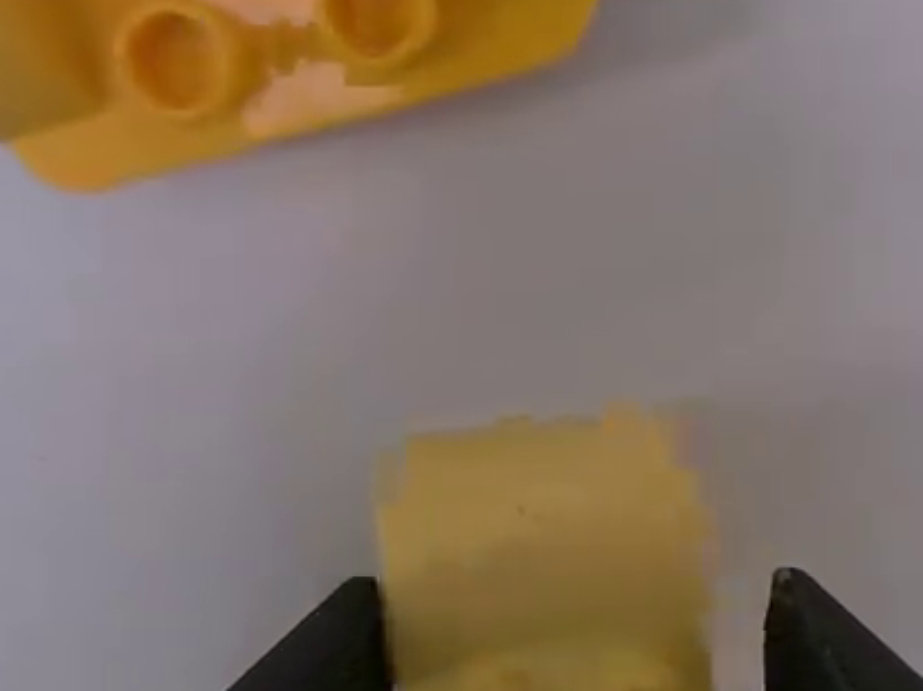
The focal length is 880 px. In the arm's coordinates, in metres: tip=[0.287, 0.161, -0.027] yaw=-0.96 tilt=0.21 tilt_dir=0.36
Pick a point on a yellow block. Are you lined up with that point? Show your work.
Yellow block: at (551, 561)
Going straight down, the gripper lands at: (577, 622)
Gap right in the picture: about -0.003 m
Gap up in the picture: about 0.013 m
Picture right, in the arm's axes = (cos(yaw), sin(yaw)) = (cos(-0.96), sin(-0.96)) = (0.574, -0.819)
Picture up, in the arm's axes = (-sin(yaw), cos(yaw)) = (0.819, 0.574)
Move = gap right * picture right + gap up * picture up = -0.003 * (0.574, -0.819) + 0.013 * (0.819, 0.574) = (0.009, 0.010) m
New position = tip + move = (0.287, 0.161) + (0.009, 0.010) = (0.296, 0.171) m
Length of the move = sqrt(0.009^2 + 0.010^2) = 0.013 m
Lined up (within 0.02 m)? 0.013 < 0.02, so yes
